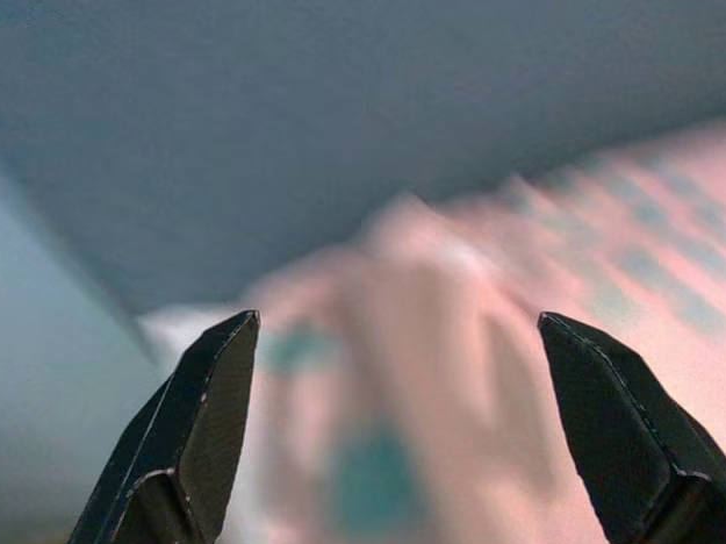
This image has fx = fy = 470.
<question>Depth of point <295, 104> from the viewer in centimeters? A rough figure will do.</question>
<answer>~21 centimetres</answer>
<question>distance from camera to point <124, 84> in centimeters? A rough figure will do.</question>
<answer>~18 centimetres</answer>
<question>Between point <81, 197> and point <263, 199>, how far is it in centimeters? A rough figure will do.</question>
<answer>~8 centimetres</answer>
<question>From this vantage point, how far off is point <263, 199> in centimeters? A rough figure will do.</question>
<answer>~23 centimetres</answer>
<question>please estimate depth for point <148, 117>
(Unit: centimeters) A rough figure will do.</question>
<answer>~19 centimetres</answer>
<question>How far back from the lens is point <81, 197> in centimeters? A rough figure will do.</question>
<answer>~20 centimetres</answer>
